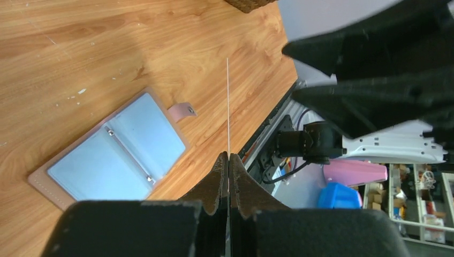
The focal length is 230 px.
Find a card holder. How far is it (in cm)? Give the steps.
Location: (111, 166)
Endpoints: (59, 207), (174, 121)
Size in pixels = sqrt((174 - 59)**2 + (207 - 121)**2) = 144 px
Real size ~ 15.7 cm
Distance = focal length * real size / size in pixels = 230 * 15.7 / 144 = 25.1 cm
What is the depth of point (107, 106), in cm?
25.4
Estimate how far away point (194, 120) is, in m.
0.36
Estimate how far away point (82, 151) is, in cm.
22.3
